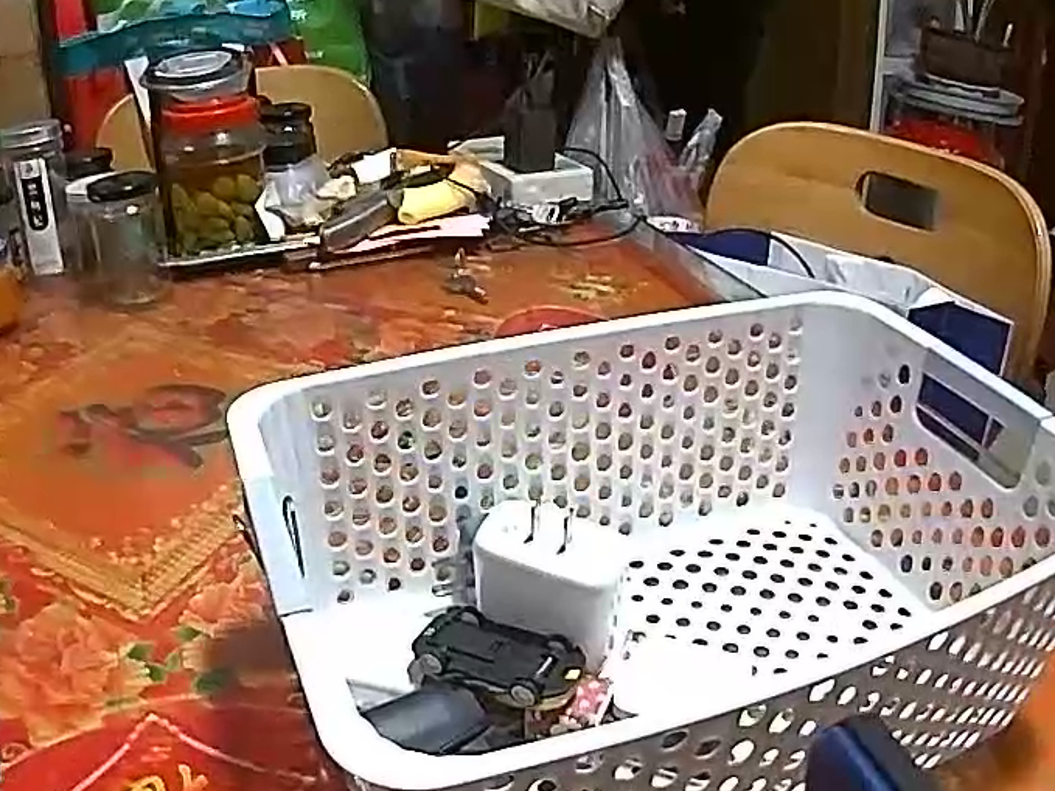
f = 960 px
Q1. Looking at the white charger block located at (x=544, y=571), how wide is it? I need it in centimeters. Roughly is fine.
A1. approximately 6 centimeters

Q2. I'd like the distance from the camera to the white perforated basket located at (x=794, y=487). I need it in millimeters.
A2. approximately 467 millimeters

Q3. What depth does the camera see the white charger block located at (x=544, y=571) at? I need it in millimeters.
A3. approximately 330 millimeters

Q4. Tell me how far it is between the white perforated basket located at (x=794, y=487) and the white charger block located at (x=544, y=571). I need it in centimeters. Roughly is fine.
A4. approximately 21 centimeters

